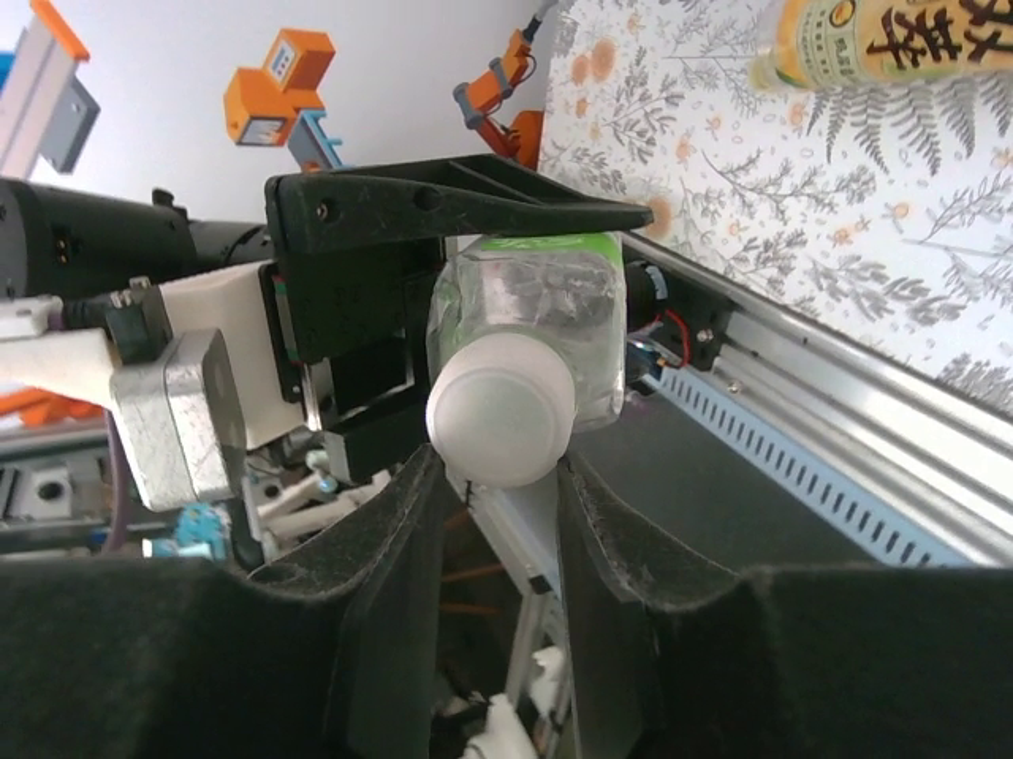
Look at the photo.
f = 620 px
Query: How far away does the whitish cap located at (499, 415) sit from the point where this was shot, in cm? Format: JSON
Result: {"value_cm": 13.2}
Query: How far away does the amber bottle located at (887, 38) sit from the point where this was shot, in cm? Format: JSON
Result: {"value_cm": 32.6}
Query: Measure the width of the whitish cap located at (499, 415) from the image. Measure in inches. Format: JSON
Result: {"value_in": 1.2}
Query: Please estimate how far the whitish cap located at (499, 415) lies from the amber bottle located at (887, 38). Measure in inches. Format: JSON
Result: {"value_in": 13.3}
